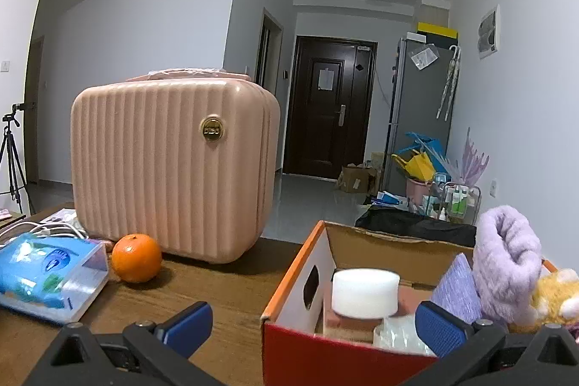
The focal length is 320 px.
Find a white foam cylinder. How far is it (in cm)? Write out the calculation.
Position in the image: (364, 293)
Edge pixels: (332, 292), (397, 295)
Apparent size = sqrt((397 - 332)^2 + (295 - 292)^2) = 65 px
Actual size ≈ 5.7 cm
Distance = focal length * actual size / apparent size = 320 * 5.7 / 65 = 28.1 cm
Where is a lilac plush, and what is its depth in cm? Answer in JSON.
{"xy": [507, 255], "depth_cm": 21.2}
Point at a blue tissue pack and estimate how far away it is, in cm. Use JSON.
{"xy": [47, 278], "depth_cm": 22.1}
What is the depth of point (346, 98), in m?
4.301
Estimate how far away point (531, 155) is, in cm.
117.2
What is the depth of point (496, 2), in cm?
144.7
